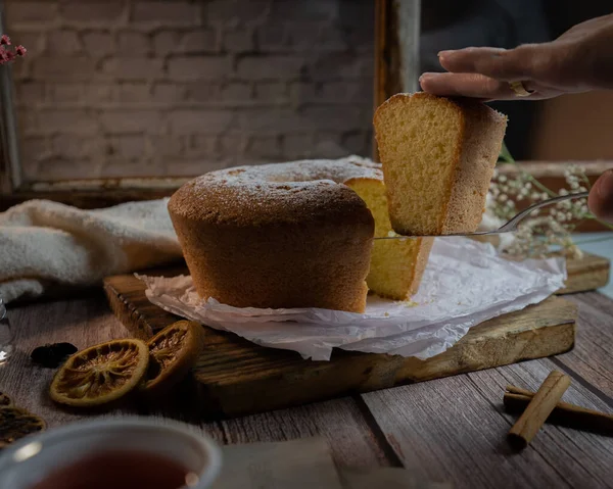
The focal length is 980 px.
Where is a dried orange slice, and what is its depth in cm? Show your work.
Pixel: (100, 373)
Opposite edges: (51, 395), (148, 351)
Apparent span = sqrt((148 - 51)^2 + (395 - 351)^2) = 107 px
True span ≈ 6.2 cm
Distance from the camera = focal length * true span / apparent span = 980 * 6.2 / 107 = 56.8 cm
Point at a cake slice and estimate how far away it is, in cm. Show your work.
Pixel: (437, 161)
Opposite edges: (435, 234), (438, 97)
Apparent span = sqrt((438 - 435)^2 + (234 - 97)^2) = 137 px
True span ≈ 8.8 cm
Distance from the camera = focal length * true span / apparent span = 980 * 8.8 / 137 = 62.9 cm
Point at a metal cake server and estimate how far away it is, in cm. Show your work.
Pixel: (504, 227)
Opposite edges: (377, 239), (587, 194)
Apparent span = sqrt((587 - 377)^2 + (239 - 194)^2) = 215 px
True span ≈ 13.9 cm
Distance from the camera = focal length * true span / apparent span = 980 * 13.9 / 215 = 63.4 cm
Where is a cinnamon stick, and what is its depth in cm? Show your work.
Pixel: (538, 409)
Opposite edges: (513, 446), (563, 374)
Apparent span = sqrt((563 - 513)^2 + (446 - 374)^2) = 88 px
True span ≈ 4.9 cm
Distance from the camera = focal length * true span / apparent span = 980 * 4.9 / 88 = 54.6 cm
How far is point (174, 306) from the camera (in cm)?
65.1
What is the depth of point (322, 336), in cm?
59.0
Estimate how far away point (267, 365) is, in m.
0.574
